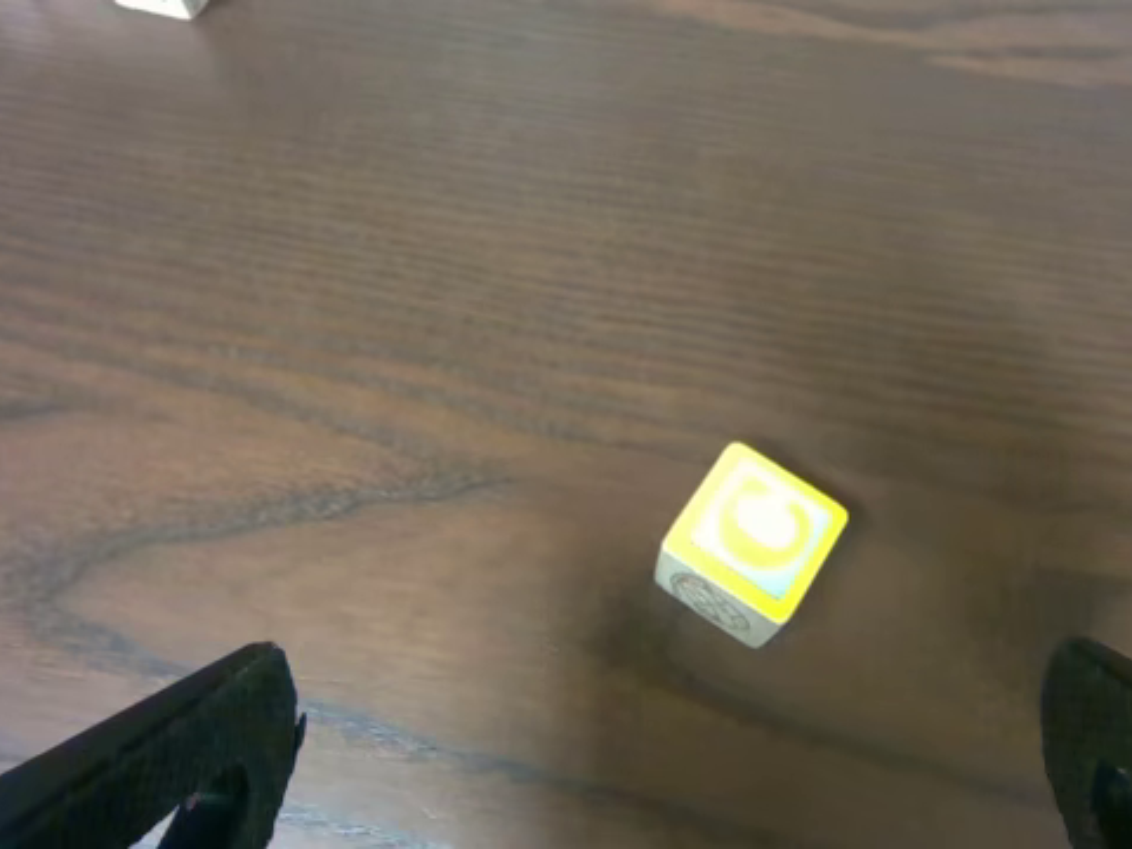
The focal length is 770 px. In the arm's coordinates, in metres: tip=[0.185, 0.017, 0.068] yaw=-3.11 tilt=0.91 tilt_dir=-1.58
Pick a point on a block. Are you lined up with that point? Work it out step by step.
Block: pixel (748, 541)
Where the gripper would land if it went straight down: (634, 752)
Offset right in the image ≈ 0.022 m
Offset up in the image ≈ 0.039 m
Image right, in the arm's axes = (cos(yaw), sin(yaw)) = (cos(-3.11), sin(-3.11)) = (-1.000, -0.032)
Image up, in the arm's axes = (-sin(yaw), cos(yaw)) = (0.032, -1.000)
Move = offset right × image right + offset up × image up = 0.022 × (-1.000, -0.032) + 0.039 × (0.032, -1.000) = (-0.021, -0.040) m
Goal = tip + move = (0.185, 0.017) + (-0.021, -0.040) = (0.164, -0.023) m
Distance to move = √((-0.021)² + (-0.040)²) = 0.045 m
Lined up (within 0.02 m)? 0.045 ≥ 0.02, so no
